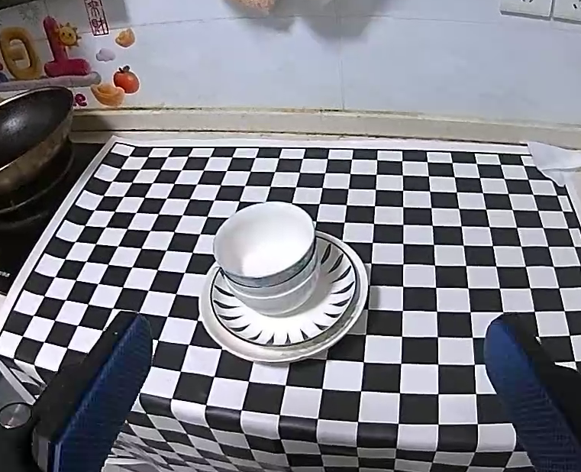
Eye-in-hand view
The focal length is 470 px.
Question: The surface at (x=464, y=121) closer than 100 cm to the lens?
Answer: Yes.

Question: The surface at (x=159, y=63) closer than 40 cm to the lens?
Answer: No.

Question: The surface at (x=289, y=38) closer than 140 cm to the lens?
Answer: Yes.

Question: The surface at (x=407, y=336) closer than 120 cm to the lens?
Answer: Yes.

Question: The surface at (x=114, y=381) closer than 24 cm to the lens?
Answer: Yes.

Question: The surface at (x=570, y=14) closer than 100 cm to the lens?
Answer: Yes.

